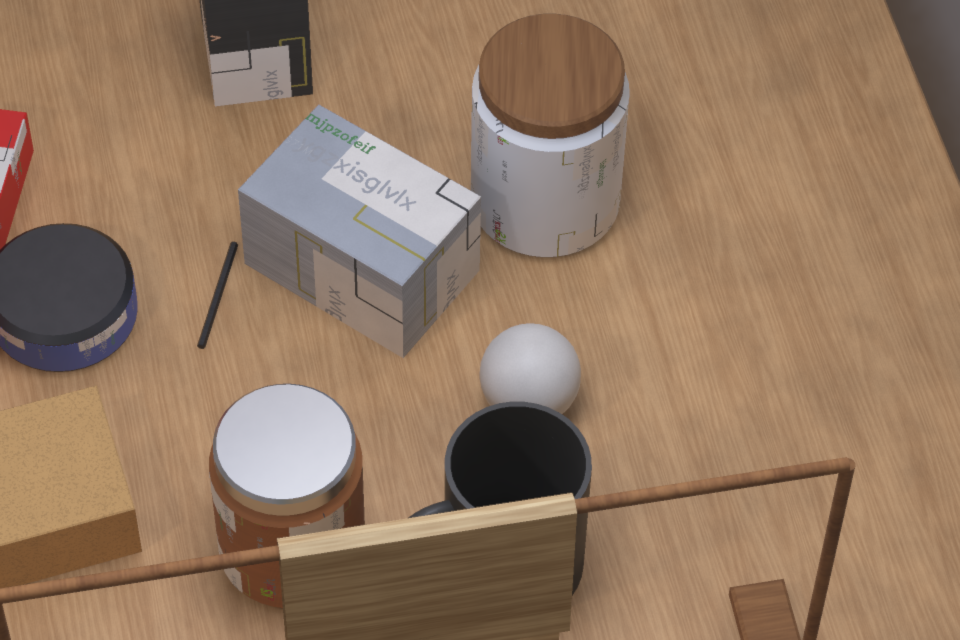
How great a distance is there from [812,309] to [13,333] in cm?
45.8

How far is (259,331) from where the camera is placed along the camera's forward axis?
1679 millimetres

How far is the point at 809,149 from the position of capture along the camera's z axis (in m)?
1.76

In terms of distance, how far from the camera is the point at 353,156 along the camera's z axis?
1.66 meters

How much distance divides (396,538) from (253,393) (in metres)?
0.24

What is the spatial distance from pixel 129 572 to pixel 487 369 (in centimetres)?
37.3

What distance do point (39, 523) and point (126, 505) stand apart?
47 mm

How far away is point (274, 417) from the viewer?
4.970 feet

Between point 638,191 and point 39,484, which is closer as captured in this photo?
point 39,484

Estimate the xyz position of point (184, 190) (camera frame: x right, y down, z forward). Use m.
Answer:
(-0.176, -0.077, 1.736)

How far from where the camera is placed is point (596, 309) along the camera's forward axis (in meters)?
1.69

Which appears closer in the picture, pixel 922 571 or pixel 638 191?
pixel 922 571

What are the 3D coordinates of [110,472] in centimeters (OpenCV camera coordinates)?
(-19.8, 8.2, 157.0)

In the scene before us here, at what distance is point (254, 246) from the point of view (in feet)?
5.52

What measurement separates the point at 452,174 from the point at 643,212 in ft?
0.38

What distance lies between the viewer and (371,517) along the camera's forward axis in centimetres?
161.0

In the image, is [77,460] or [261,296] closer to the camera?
[77,460]

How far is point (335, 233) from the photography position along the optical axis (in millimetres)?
1629

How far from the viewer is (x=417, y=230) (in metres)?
1.63

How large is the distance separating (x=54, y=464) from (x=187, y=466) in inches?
3.39

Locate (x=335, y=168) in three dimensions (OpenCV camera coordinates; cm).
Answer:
(-8.2, -8.6, 165.5)
